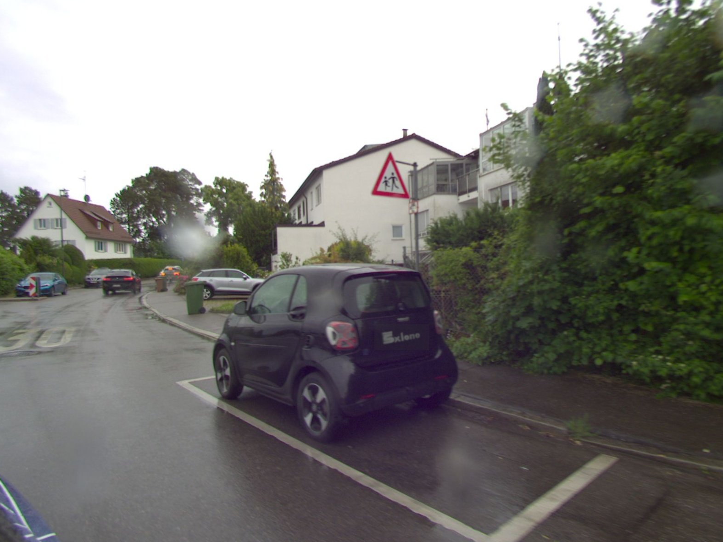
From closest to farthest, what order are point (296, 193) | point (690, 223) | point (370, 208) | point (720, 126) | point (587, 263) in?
point (690, 223) < point (720, 126) < point (587, 263) < point (370, 208) < point (296, 193)

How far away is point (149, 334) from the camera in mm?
11643

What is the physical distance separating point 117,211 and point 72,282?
1718 inches

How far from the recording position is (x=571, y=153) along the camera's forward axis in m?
5.57

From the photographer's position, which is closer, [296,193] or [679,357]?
[679,357]

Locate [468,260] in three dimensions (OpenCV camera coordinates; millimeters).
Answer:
(1744, -163, 7427)

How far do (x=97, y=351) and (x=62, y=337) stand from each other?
9.95 feet

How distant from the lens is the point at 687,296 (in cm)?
444

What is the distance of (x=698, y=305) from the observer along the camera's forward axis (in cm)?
458

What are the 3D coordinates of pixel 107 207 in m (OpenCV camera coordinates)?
(-42.55, -10.29, 77.72)

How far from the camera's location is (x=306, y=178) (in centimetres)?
3008

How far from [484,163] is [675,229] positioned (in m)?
2.70

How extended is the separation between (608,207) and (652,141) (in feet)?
3.13

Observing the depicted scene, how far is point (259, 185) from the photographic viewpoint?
117 feet

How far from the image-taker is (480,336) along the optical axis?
22.5ft

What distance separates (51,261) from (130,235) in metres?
44.0

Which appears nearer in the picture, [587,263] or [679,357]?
[679,357]

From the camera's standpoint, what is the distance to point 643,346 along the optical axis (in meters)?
5.18

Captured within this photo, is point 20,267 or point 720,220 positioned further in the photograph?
point 20,267

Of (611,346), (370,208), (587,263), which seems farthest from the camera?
(370,208)

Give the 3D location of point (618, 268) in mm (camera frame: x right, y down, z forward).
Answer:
(3101, -25, 5445)

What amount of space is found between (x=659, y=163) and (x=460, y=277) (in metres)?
3.41

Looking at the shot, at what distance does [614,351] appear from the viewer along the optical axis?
17.2ft
